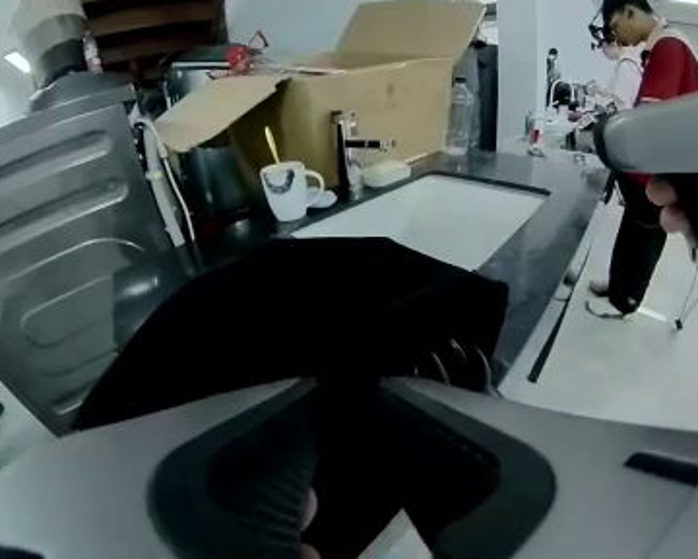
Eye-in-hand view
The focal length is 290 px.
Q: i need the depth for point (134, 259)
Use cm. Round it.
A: approximately 54 cm
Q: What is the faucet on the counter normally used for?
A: It is used to run water into the sink for washing.
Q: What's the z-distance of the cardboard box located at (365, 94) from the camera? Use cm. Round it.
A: approximately 57 cm
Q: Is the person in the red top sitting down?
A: No, they're standing.
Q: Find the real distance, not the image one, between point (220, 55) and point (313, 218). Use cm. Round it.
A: approximately 120 cm
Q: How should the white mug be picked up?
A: By its handle, keeping it upright.
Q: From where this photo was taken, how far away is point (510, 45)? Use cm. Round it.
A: approximately 122 cm
